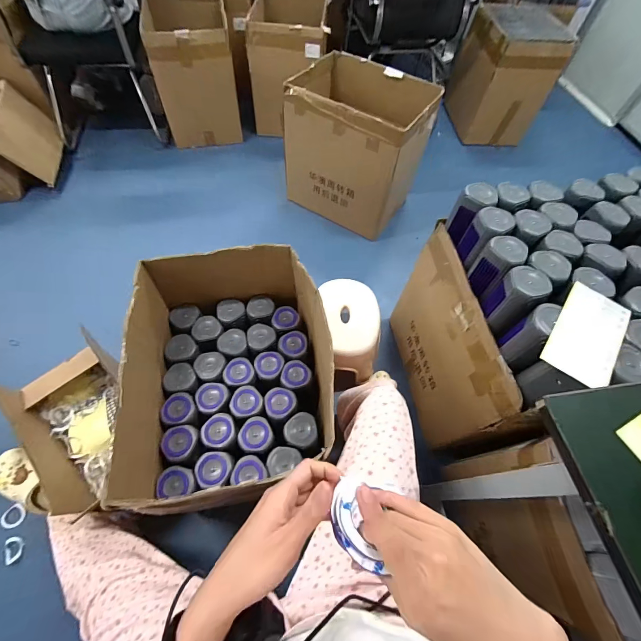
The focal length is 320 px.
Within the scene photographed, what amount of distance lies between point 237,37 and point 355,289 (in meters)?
1.61

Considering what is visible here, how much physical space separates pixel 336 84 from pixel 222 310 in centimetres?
118.4

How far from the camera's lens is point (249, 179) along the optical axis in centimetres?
186.6

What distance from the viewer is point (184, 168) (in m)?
1.82

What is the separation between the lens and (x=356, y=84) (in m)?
1.37

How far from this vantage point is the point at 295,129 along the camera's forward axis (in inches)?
51.37

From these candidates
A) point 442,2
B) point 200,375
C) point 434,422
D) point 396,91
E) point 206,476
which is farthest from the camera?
point 442,2

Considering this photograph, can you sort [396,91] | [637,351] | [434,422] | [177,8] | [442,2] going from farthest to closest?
[442,2] > [177,8] > [396,91] > [434,422] > [637,351]

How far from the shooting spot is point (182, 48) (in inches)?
57.12

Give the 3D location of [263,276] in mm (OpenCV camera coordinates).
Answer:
(-158, -121, 885)

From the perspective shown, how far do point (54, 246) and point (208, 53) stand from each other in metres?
1.22

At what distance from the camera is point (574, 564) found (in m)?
0.52

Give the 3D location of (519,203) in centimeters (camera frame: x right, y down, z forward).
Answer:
(46.8, -27.4, 75.0)

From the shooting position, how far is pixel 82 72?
172.9cm

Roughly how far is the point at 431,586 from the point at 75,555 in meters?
0.80

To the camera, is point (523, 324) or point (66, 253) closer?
point (523, 324)

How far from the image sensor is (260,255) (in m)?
0.82

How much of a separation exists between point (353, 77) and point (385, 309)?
996 mm

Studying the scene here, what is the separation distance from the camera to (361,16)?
5.436 feet

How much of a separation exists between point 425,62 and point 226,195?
1603 mm

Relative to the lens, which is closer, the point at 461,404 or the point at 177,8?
the point at 461,404

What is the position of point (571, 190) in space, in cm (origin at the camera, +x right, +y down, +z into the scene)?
(63.4, -33.0, 80.7)

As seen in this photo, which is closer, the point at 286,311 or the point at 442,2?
the point at 286,311
